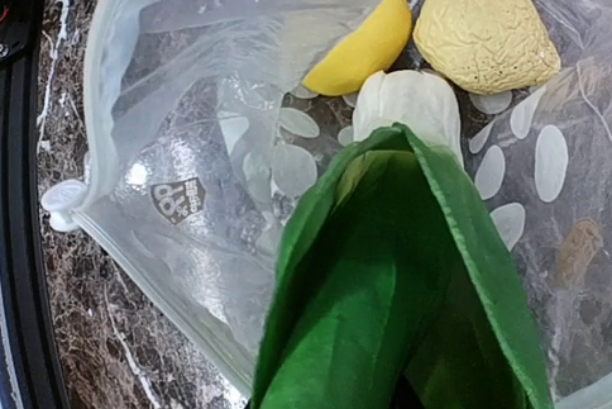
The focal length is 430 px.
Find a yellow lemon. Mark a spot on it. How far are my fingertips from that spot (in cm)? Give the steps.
Where the fingertips would meet: at (335, 390), depth ~ 9.4 cm
Yellow lemon: at (372, 48), depth ~ 24.2 cm
Forward = object depth - fingertip depth = 24.2 - 9.4 = 14.8 cm
Right of the fingertips ~ 2.2 cm
Down from the fingertips ~ -12.2 cm
Distance = sqrt(forward**2 + right**2 + down**2) = sqrt(14.8**2 + 2.2**2 + (-12.2)**2) = 19.3 cm
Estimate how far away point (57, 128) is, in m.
0.310
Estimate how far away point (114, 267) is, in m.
0.274
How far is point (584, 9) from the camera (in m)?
0.270
